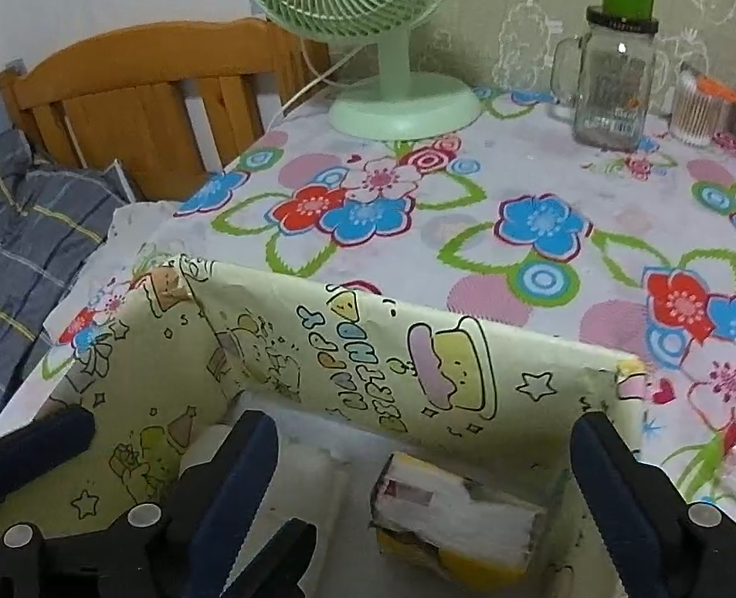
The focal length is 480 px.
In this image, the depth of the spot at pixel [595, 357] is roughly 138 millimeters.
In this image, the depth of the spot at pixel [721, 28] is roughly 375 millimeters.
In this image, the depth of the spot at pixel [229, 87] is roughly 680 millimeters.
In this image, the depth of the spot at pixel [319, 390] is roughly 209 millimeters.
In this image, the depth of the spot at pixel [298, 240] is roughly 366 millimeters.
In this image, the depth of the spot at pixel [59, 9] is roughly 704 millimeters.
